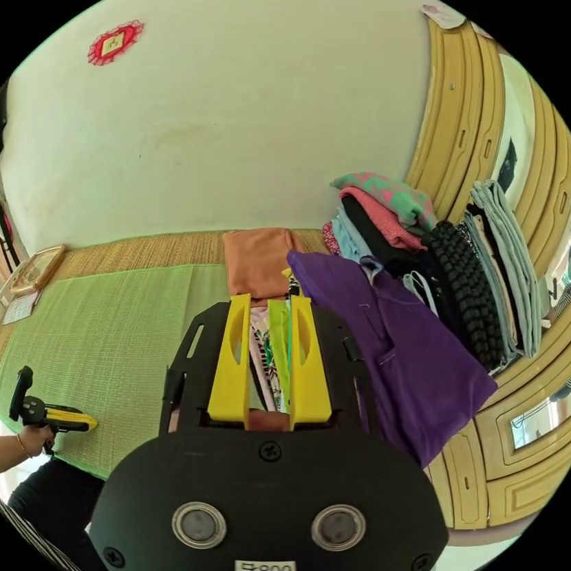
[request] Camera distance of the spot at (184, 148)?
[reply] About 23.4 in.
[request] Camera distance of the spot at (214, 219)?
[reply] About 33.4 in.
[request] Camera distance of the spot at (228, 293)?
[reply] About 23.6 in.
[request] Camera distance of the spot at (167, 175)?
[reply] About 25.5 in.
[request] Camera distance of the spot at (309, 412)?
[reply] About 2.3 in.
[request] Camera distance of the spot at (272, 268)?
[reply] About 24.6 in.
